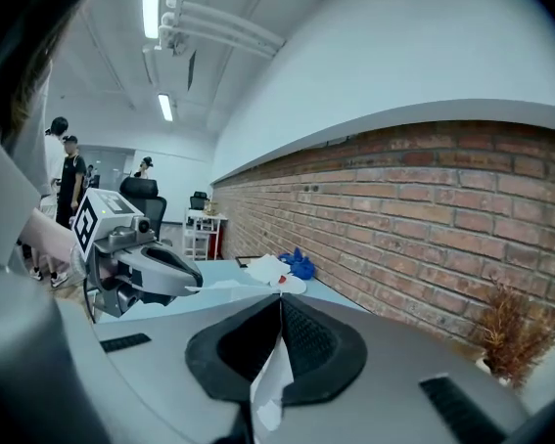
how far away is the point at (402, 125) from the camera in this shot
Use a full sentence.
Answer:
The point at (402, 125) is at a depth of 0.376 m.
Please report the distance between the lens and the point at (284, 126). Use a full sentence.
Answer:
The camera sees the point at (284, 126) at a depth of 0.807 m.
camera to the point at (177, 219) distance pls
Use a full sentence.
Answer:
By my estimate, the point at (177, 219) is 3.746 m from the camera.
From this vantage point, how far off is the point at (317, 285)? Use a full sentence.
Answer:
The distance from the camera to the point at (317, 285) is 0.627 m.
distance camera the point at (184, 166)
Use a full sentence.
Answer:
Relative to the camera, the point at (184, 166) sits at a depth of 3.743 m.
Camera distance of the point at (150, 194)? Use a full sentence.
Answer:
From the viewpoint of this photo, the point at (150, 194) is 1.067 m away.
